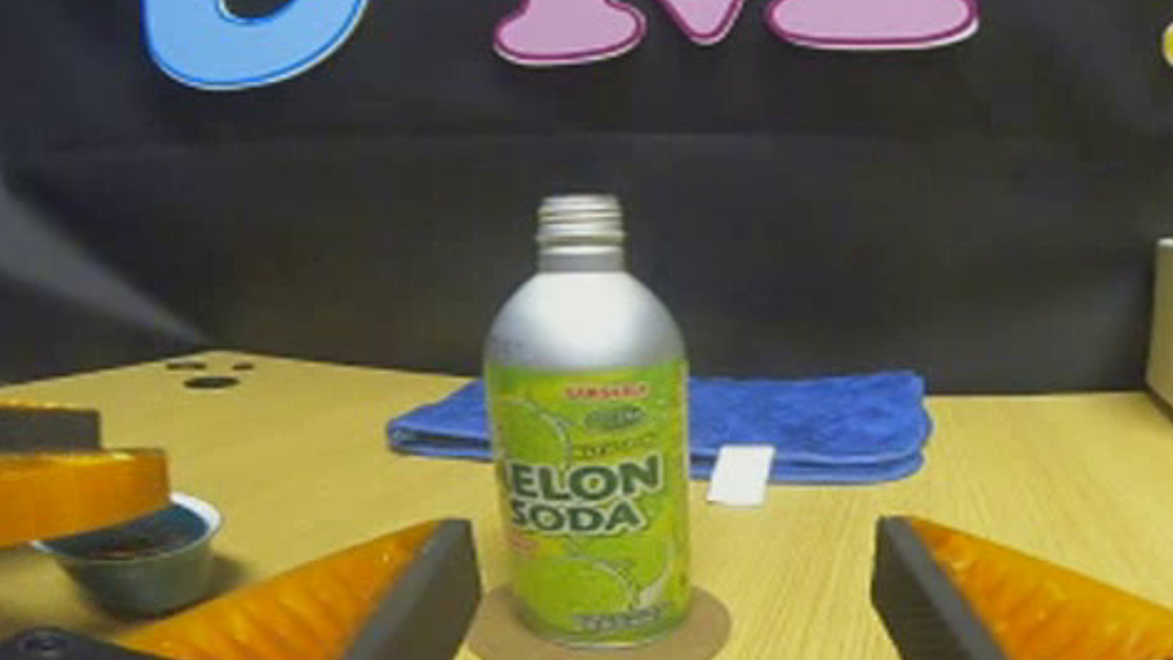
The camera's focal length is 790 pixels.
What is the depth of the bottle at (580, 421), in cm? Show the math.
Actual span ≈ 6.5 cm
Edges: (488, 425), (689, 418)
Apparent span = √((689 − 488)² + (425 − 418)²) = 201 px
Depth = focal length × actual span / apparent span = 790 × 6.5 / 201 = 25.5 cm
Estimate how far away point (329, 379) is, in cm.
65.3
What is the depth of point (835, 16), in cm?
55.8
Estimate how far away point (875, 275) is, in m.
0.592
